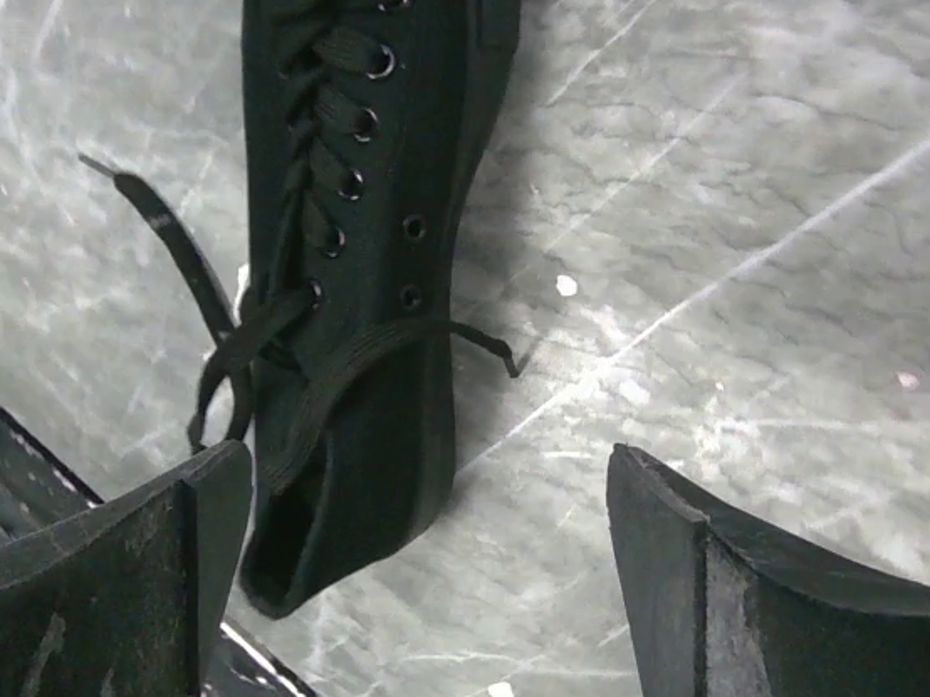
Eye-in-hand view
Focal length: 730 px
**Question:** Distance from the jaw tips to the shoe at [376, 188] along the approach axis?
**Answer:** About 3.2 inches.

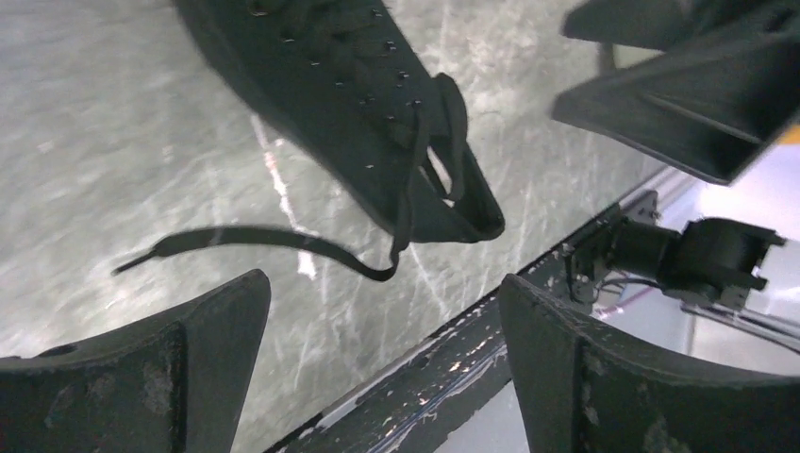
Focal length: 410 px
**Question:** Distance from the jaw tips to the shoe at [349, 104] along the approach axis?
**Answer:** About 4.1 inches.

